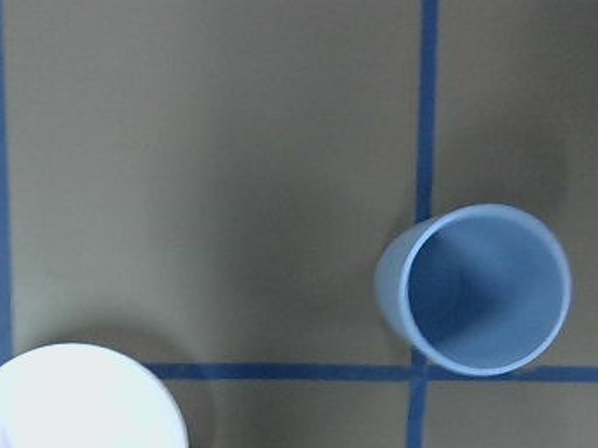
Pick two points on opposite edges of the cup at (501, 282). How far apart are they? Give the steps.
Actual span ~ 8.8 cm
Opposite edges: (392, 325), (566, 258)
Apparent span = sqrt((566 - 392)**2 + (325 - 258)**2) = 186 px
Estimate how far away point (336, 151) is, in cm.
43.7
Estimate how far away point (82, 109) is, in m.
0.427
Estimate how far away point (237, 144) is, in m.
0.434
